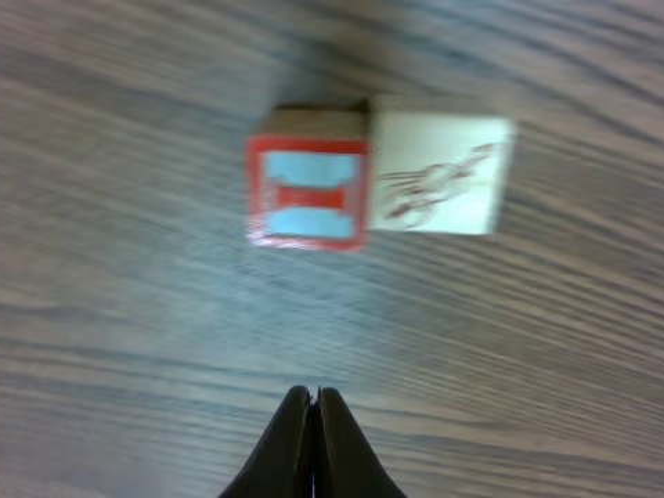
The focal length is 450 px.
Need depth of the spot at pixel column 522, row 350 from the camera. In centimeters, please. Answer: 16.8cm
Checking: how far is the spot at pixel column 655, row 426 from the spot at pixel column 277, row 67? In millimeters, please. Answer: 196mm
